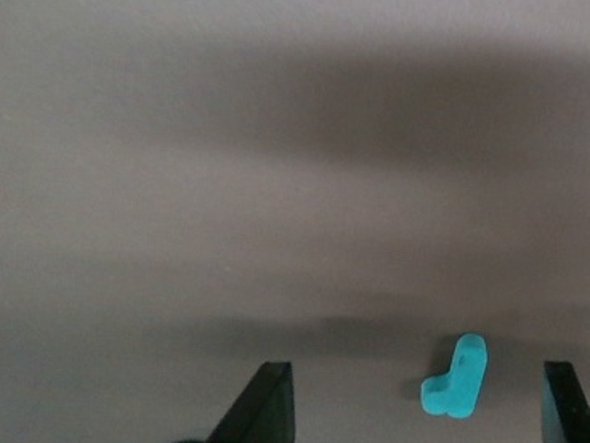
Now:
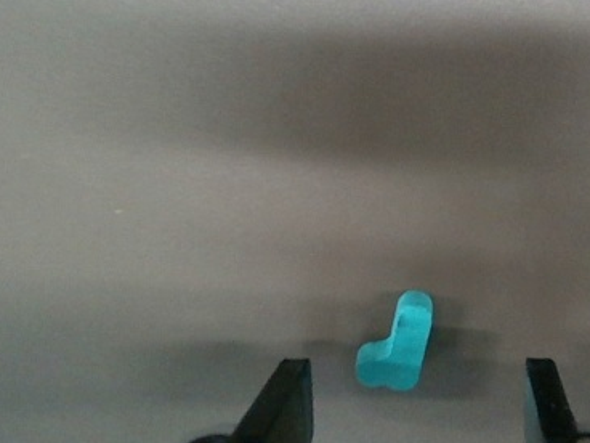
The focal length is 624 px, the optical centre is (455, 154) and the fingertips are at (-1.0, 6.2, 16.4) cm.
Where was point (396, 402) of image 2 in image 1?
[452, 426]
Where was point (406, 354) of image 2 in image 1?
[464, 387]
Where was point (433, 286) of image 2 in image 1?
[486, 330]
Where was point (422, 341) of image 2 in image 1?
[478, 376]
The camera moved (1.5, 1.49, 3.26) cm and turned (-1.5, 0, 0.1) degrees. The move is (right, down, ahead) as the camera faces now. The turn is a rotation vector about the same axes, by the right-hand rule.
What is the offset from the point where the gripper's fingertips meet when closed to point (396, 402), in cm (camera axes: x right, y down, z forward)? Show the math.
Same point in image 1: (452, 426)
Lens distortion: small
With the camera's turn undone = (452, 426) rotated by (1.5, 0, -0.1) degrees = (452, 407)
Parallax in x = 452 - 396 = 56 px
Pixels from centre = 452 - 455 = -3 px
Depth = (focal length × move right - pixels from centre × move ahead) / parallax = (624 × 1.5 - (-3) × 3.26) / 56 = (936 - (-9.78)) / 56 = 945.78 / 56 = 16.9 cm
Right of the camera = (x - centre x) × depth / focal length = (396 - 455) × 16.9 / 624 = -1.6 cm
Down from the camera = (y - centre y) × depth / focal length = (402 - 154) × 16.9 / 624 = 6.7 cm
Offset = (right, down, depth) - fingertips = (-1.6, 6.7, 16.9) - (-1.0, 6.2, 16.4) = (-0.6, 0.5, 0.5) cm
Is that point where the fingertips would close? yes
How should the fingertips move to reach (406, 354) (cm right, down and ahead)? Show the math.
Same point in image 1: (464, 387)
Lens distortion: small
With the camera's turn undone = (464, 387) rotated by (1.5, 0, -0.1) degrees = (464, 369)
Parallax in x = 464 - 406 = 58 px
Pixels from centre = 464 - 455 = 9 px
Depth = (focal length × move right - pixels from centre × move ahead) / parallax = (624 × 1.5 - 9 × 3.26) / 58 = (936 - 29.34) / 58 = 906.66 / 58 = 15.6 cm
Right of the camera = (x - centre x) × depth / focal length = (406 - 455) × 15.6 / 624 = -1.2 cm
Down from the camera = (y - centre y) × depth / focal length = (354 - 154) × 15.6 / 624 = 5.0 cm
Offset = (right, down, depth) - fingertips = (-1.2, 5.0, 15.6) - (-1.0, 6.2, 16.4) = (-0.2, -1.2, -0.8) cm
Is that point where the fingertips would close? maybe
